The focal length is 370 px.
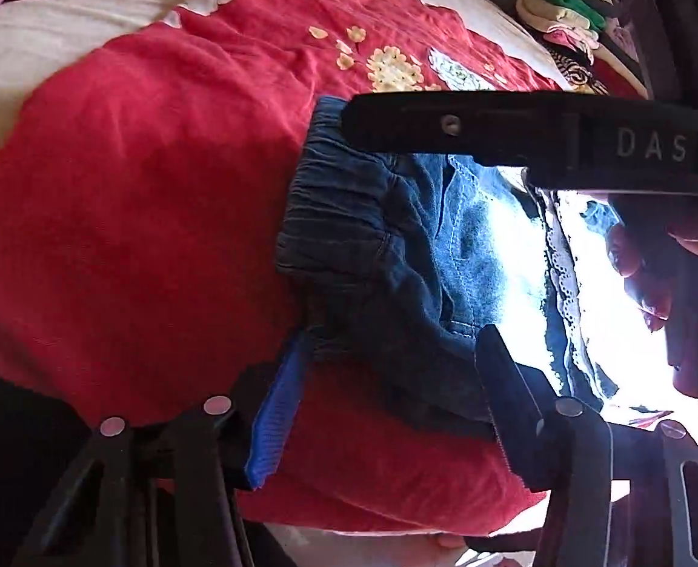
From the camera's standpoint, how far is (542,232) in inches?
9.30

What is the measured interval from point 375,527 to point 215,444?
12.4 centimetres

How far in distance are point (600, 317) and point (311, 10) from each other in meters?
0.357

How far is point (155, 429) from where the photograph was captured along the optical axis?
79 millimetres

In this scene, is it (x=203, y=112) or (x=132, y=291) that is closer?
(x=132, y=291)

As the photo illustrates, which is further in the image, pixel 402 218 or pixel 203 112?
pixel 203 112

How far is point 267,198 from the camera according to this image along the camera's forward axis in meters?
0.168

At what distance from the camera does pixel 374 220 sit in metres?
0.127

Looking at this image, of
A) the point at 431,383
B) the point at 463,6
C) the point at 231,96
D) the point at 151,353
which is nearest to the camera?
the point at 151,353

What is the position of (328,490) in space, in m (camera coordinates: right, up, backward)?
(-0.010, -0.086, -0.137)

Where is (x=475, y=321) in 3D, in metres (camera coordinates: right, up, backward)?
(0.053, -0.017, -0.151)

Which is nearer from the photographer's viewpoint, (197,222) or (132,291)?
(132,291)

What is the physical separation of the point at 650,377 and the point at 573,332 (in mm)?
123

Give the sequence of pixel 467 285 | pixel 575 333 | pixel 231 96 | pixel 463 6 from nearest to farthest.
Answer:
pixel 467 285
pixel 231 96
pixel 575 333
pixel 463 6

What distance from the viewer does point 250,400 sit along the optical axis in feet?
0.280

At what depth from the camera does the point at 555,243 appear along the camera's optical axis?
239 mm

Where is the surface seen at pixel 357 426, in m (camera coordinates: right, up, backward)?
(0.002, -0.058, -0.143)

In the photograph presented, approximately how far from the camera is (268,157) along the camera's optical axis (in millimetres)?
178

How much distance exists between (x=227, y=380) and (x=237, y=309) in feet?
0.092

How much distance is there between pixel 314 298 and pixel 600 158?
0.368 feet

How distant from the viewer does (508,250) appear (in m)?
0.198

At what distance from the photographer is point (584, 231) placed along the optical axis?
270 millimetres

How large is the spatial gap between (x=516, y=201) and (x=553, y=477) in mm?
213
